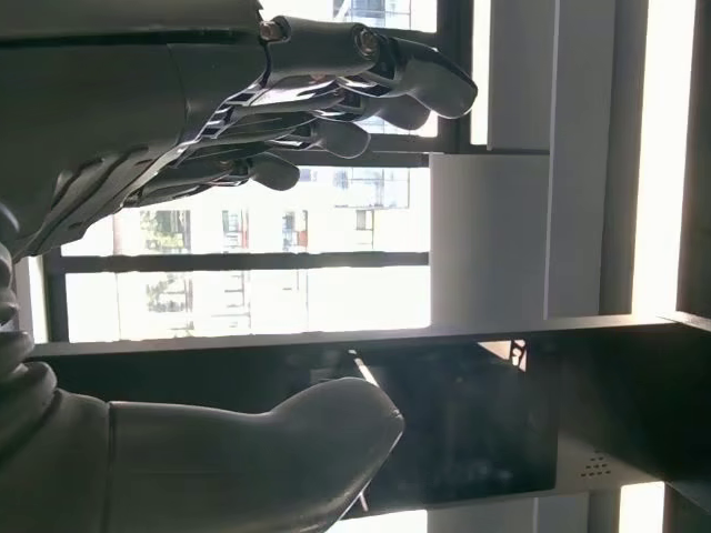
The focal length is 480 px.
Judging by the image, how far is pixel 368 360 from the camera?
35.3 centimetres

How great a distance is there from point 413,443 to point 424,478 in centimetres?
3.0

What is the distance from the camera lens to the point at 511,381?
1.249ft

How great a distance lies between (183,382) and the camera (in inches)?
12.91

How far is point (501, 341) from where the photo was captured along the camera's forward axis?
0.375 m

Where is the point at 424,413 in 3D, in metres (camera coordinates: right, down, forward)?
(0.052, 0.112, 0.364)

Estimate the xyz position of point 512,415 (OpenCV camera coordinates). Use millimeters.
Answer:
(124, 119, 384)

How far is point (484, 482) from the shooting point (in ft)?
1.253

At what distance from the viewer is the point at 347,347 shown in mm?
349

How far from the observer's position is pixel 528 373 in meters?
0.385

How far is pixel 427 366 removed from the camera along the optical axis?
1.188 feet

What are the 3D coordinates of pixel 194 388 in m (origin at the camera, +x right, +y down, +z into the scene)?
(-0.113, 0.085, 0.329)

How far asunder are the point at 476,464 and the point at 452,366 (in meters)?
0.083

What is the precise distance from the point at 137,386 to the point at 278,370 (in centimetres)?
9.7

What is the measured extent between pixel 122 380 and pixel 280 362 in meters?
0.108

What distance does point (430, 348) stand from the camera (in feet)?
1.187
